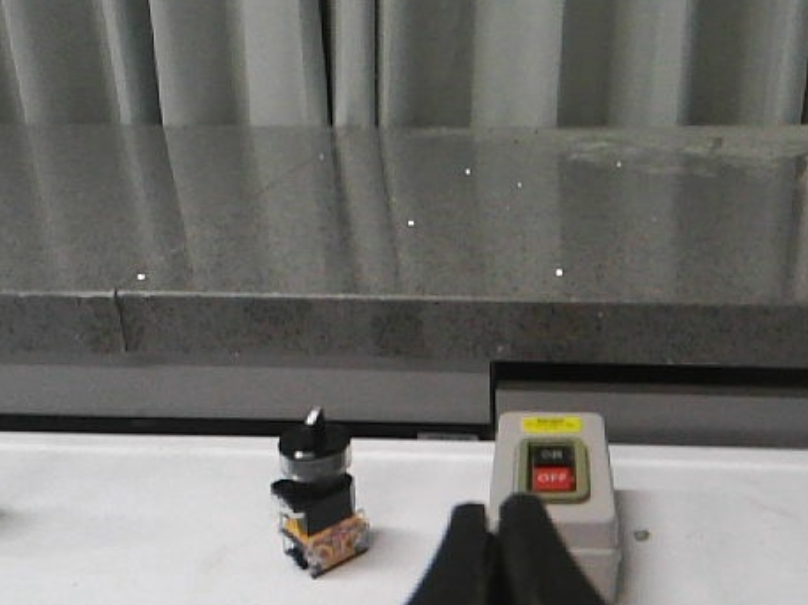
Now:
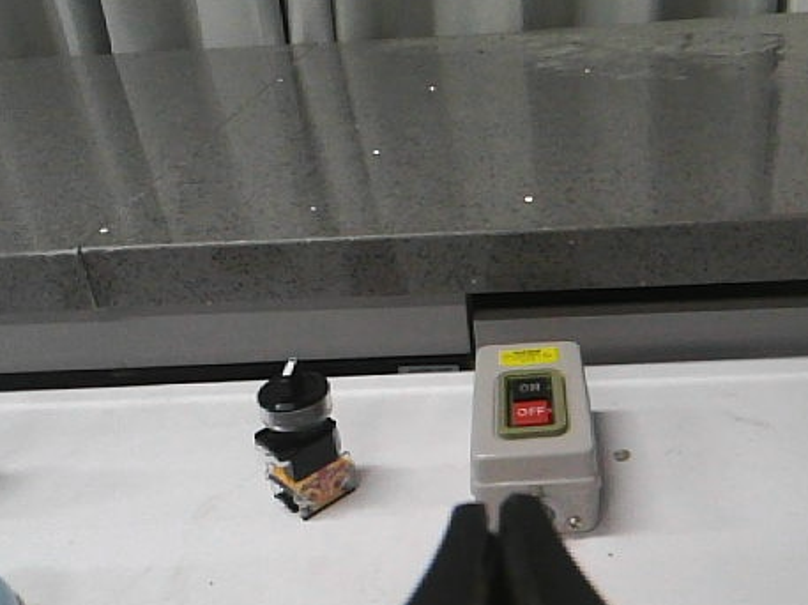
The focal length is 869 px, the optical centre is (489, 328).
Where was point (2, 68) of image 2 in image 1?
[55, 131]
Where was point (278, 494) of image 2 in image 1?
[289, 550]
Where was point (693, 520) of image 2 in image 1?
[714, 603]
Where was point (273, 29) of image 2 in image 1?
[318, 112]
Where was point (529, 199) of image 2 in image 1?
[559, 272]
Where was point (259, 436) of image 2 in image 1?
[275, 486]
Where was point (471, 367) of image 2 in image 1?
[491, 436]
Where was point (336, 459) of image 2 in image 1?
[351, 516]
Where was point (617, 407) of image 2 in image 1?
[639, 487]
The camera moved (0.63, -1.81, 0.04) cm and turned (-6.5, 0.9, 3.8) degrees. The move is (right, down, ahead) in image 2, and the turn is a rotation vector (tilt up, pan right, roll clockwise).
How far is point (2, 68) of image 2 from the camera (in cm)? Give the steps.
Same point in image 1: (55, 131)
Lens distortion: small
Without the rotation = (55, 131) rotated by (6.5, -0.9, -3.8) degrees = (8, 53)
Disparity in y = 53 - 68 = -15 px
Pixels from centre = 53 - 328 = -275 px
Depth = (focal length * move down - pixels from centre * move ahead) / disparity = (869 * (-1.81) - (-275) * 0.04) / (-15) = (-1572.89 - (-11)) / (-15) = -1561.89 / (-15) = 104.1 cm
